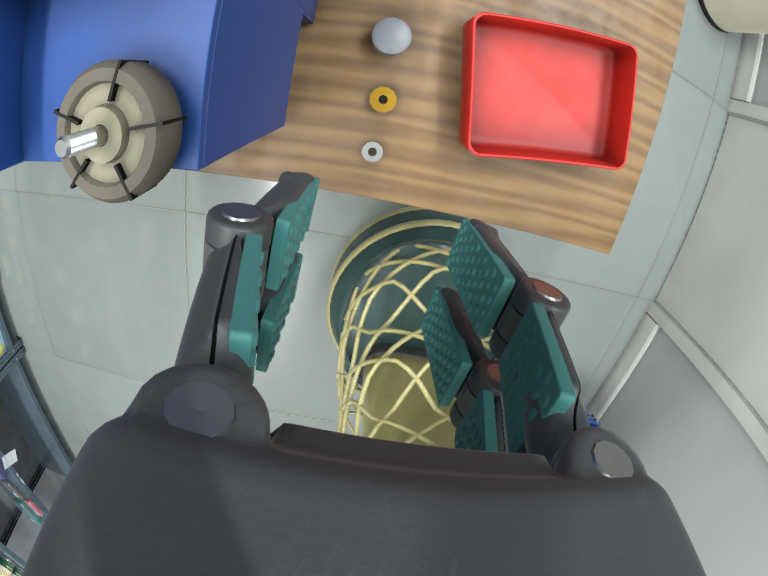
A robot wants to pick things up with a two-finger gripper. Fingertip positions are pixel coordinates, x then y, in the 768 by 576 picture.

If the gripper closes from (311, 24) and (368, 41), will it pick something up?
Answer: No

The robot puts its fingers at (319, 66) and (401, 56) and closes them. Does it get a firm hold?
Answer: No

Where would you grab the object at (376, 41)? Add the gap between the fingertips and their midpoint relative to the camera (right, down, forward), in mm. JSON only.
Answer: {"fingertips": [[361, 29], [419, 48]], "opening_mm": 55, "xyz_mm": [6, -225, 296]}

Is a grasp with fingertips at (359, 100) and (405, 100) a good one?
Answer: Yes

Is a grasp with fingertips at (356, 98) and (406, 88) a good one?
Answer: Yes

